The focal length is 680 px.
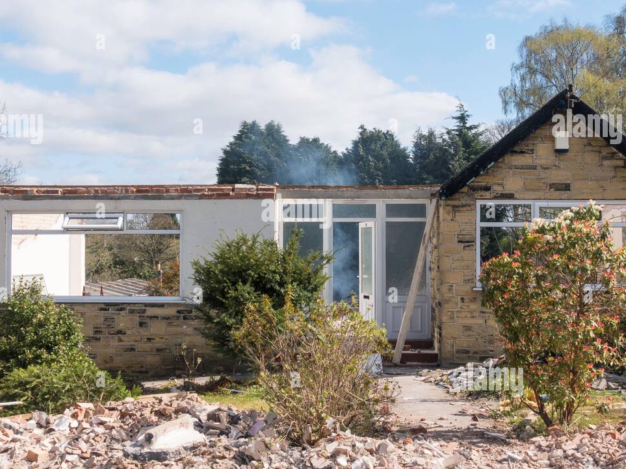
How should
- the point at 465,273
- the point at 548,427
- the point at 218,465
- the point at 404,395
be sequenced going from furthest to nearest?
the point at 465,273
the point at 404,395
the point at 548,427
the point at 218,465

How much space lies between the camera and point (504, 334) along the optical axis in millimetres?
7012

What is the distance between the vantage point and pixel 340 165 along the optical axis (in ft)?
107

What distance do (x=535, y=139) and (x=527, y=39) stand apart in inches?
738

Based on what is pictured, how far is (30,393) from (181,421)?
3.03 m

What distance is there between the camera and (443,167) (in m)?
28.3

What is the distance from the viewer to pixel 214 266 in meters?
10.1

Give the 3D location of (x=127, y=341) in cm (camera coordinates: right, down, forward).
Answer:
(-324, 187, 1182)

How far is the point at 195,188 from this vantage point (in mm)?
11892

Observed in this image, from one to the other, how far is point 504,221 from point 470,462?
7.00 metres

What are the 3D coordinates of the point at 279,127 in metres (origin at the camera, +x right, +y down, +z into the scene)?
(-1.61, -5.07, 32.37)

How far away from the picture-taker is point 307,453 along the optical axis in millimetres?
5926

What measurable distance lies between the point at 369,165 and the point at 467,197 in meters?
19.3

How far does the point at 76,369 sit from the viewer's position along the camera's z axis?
8.99m

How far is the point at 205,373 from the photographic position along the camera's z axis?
11.7 m

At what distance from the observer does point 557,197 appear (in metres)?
11.9

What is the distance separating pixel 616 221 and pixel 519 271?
651 centimetres

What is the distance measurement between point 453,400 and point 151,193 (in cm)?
619

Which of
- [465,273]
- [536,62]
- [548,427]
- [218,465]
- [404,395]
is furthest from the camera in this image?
[536,62]

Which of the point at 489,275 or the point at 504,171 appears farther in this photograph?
the point at 504,171

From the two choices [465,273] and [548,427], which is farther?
[465,273]

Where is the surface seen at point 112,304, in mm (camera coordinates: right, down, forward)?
(-3519, 1236, 11850)
